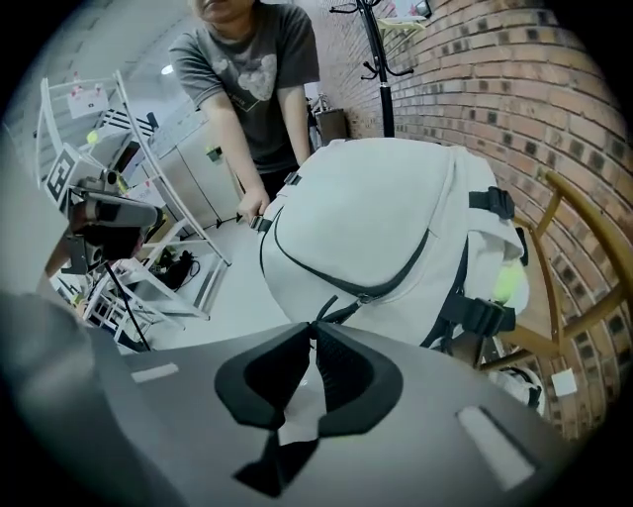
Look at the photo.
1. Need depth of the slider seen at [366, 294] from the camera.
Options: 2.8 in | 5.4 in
5.4 in
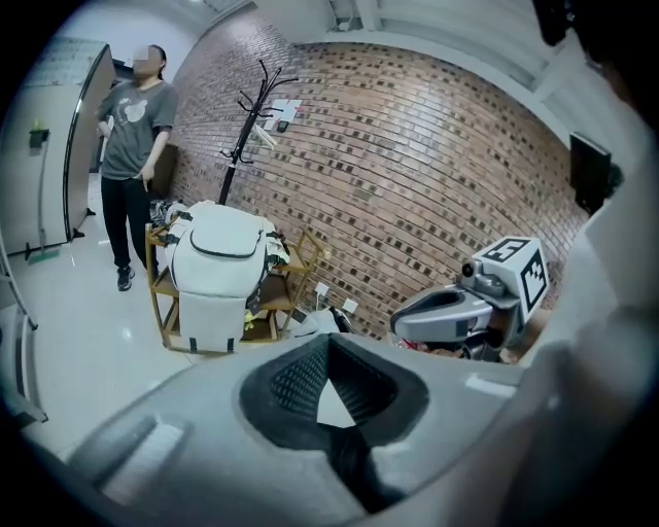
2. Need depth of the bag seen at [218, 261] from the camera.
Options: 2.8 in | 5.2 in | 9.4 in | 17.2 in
17.2 in
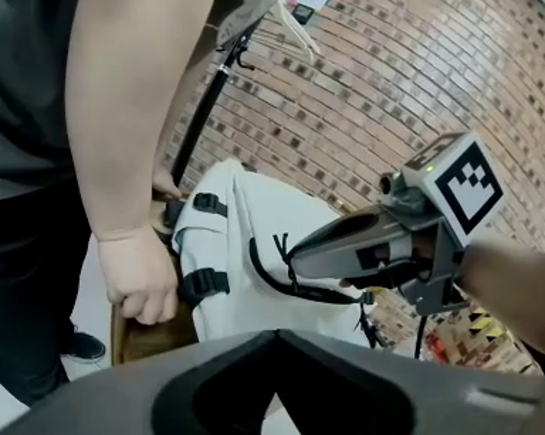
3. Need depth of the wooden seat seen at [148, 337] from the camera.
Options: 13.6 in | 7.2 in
13.6 in
